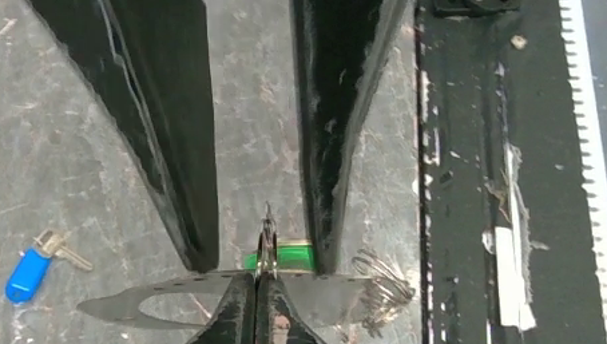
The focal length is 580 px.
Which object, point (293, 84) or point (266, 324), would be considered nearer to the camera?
point (266, 324)

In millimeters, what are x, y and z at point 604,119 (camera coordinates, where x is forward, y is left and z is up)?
(449, -224, 38)

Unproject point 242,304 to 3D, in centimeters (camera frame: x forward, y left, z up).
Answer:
(11.8, 1.3, -2.8)

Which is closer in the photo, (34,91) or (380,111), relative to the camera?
(380,111)

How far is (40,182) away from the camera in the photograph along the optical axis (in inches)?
18.27

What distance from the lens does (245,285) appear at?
0.133 metres

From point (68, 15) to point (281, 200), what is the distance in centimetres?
35.5

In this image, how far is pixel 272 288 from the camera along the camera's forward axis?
0.424ft

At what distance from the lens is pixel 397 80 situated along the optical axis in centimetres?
47.8

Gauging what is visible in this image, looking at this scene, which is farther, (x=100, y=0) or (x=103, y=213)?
(x=103, y=213)

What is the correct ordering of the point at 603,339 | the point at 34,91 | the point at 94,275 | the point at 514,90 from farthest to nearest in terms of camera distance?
the point at 34,91 > the point at 514,90 > the point at 94,275 > the point at 603,339

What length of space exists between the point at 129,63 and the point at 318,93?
0.107ft

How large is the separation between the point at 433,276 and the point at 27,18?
17.08 inches

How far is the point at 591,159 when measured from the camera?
0.436 meters

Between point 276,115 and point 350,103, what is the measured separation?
0.375 metres

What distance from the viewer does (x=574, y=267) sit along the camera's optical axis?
0.404m

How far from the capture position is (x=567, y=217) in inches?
16.50

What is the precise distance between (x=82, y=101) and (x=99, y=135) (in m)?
0.040

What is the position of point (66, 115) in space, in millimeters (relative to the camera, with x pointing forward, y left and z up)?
(489, 205, 48)

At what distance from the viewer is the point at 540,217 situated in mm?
421

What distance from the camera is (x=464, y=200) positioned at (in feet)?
1.417

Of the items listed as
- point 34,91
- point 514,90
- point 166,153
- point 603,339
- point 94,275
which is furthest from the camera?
point 34,91

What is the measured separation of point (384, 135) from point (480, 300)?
14.3 centimetres
